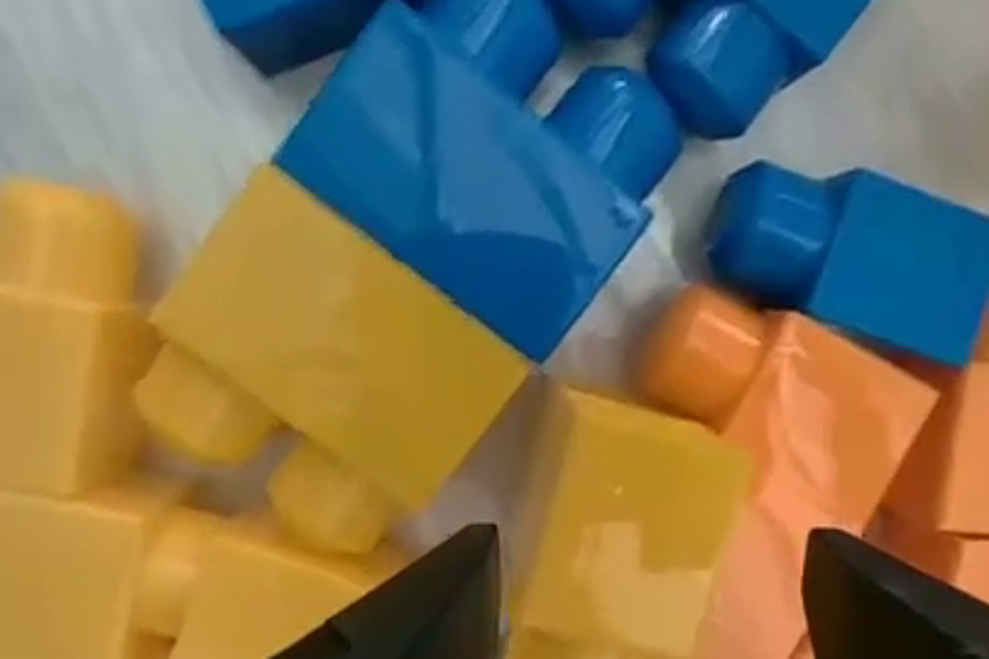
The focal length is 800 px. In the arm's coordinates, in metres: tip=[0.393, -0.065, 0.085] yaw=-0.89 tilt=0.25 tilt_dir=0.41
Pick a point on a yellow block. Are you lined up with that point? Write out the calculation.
Yellow block: at (625, 557)
Spot straight below the gripper: (637, 527)
Offset right in the picture ≈ -0.002 m
Offset up in the picture ≈ -0.005 m
Picture right, in the arm's axes = (cos(yaw), sin(yaw)) = (cos(-0.89), sin(-0.89)) = (0.629, -0.777)
Picture up, in the arm's axes = (-sin(yaw), cos(yaw)) = (0.777, 0.629)
Move = offset right × picture right + offset up × picture up = -0.002 × (0.629, -0.777) + (-0.005) × (0.777, 0.629) = (-0.005, -0.002) m
Goal = tip + move = (0.393, -0.065) + (-0.005, -0.002) = (0.388, -0.067) m
Length of the move = √((-0.005)² + (-0.002)²) = 0.005 m
Lined up (within 0.02 m)? 0.005 < 0.02, so yes
